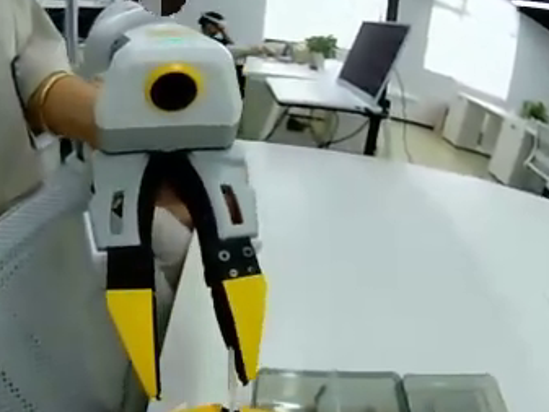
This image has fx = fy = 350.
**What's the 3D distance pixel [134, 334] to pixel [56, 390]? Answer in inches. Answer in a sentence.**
distance from pixel [134, 334] to pixel [56, 390] is roughly 5.1 in

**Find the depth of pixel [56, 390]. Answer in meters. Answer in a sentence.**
Looking through the camera, pixel [56, 390] is about 0.179 m away.

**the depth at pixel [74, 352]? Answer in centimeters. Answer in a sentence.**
The z-distance from the camera to pixel [74, 352] is 20.9 cm.

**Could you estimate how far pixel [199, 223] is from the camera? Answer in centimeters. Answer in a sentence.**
Pixel [199, 223] appears at a camera distance of 17.8 cm.

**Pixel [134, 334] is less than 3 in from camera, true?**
no

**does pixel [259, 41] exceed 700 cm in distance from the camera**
no

